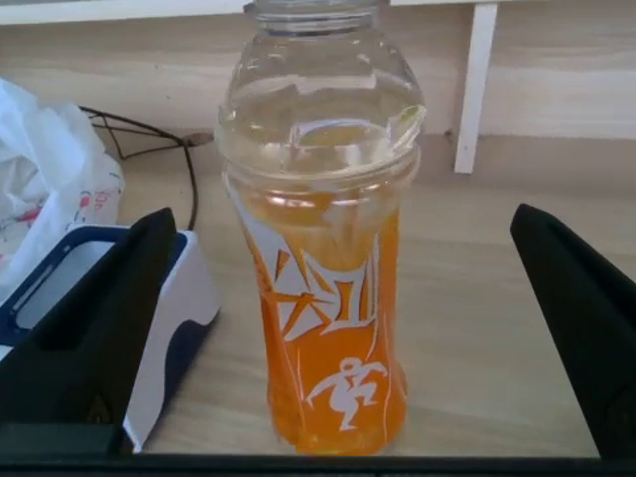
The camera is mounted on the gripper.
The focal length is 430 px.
Input: Determine whether the spot at pixel column 423, row 408 is positioned at a distance of less than 530 millimetres from the camera.
(A) No
(B) Yes
Output: B
Input: The spot at pixel column 35, row 195 vs the spot at pixel column 305, row 383: how much deeper into the scene is the first?
(A) 559 millimetres
(B) 299 millimetres
Output: B
Input: Ranking the spot at pixel column 559, row 419 and the spot at pixel column 4, row 372 by distance from the camera, which comes out farther?
(A) the spot at pixel column 4, row 372
(B) the spot at pixel column 559, row 419
Output: B
Input: Next: the spot at pixel column 12, row 56 or the spot at pixel column 40, row 451, which is closer to the camera?
(A) the spot at pixel column 40, row 451
(B) the spot at pixel column 12, row 56
Output: A
Input: Distance from the spot at pixel column 35, row 195 to the spot at pixel column 423, row 408?
(A) 460 millimetres
(B) 695 millimetres
Output: A
